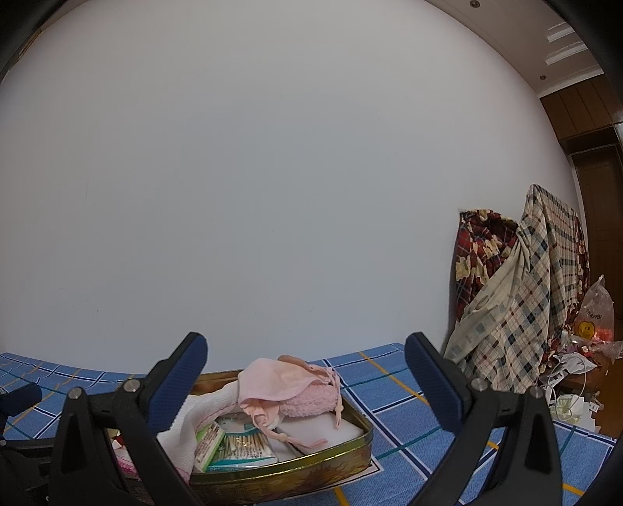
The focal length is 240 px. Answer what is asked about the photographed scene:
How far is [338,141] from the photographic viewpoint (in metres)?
0.46

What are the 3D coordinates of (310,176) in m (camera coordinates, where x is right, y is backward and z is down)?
(0.014, -0.454, -0.177)

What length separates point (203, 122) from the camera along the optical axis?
39.1cm

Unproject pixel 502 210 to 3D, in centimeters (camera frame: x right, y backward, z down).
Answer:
(72.5, -64.0, -20.1)

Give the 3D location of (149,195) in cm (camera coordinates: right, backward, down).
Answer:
(-29.7, -38.2, -13.5)

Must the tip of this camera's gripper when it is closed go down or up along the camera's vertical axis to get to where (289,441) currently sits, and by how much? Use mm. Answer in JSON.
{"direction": "down", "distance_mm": 136}

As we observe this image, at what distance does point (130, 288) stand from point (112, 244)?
0.320ft

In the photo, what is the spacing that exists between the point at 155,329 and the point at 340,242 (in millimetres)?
407

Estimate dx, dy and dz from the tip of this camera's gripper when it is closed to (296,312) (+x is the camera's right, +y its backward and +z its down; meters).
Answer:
(-0.014, -0.330, 0.053)

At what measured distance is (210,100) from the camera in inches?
15.21

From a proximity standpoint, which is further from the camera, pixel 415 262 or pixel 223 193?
pixel 415 262

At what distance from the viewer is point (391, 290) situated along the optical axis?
51.4 cm

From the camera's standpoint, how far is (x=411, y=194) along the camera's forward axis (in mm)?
520

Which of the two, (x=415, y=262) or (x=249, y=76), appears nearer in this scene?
(x=249, y=76)

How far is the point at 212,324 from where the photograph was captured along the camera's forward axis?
0.42 metres

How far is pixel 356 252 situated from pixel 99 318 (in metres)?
0.56

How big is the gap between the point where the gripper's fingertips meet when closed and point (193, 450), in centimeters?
16.1

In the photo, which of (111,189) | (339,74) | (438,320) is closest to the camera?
(111,189)

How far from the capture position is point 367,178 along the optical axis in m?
0.49

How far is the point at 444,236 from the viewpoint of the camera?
1.823ft

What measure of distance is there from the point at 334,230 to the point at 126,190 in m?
0.43

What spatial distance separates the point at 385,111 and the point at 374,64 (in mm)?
176

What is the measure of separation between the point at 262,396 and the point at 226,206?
33.1cm

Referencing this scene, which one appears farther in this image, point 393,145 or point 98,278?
point 393,145

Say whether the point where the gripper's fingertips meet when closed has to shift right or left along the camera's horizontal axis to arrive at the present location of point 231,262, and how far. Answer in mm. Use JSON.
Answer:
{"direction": "left", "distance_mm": 132}

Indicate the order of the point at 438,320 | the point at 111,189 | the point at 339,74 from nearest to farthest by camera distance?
the point at 111,189 < the point at 339,74 < the point at 438,320

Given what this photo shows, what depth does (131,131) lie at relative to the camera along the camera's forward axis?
35.3 cm
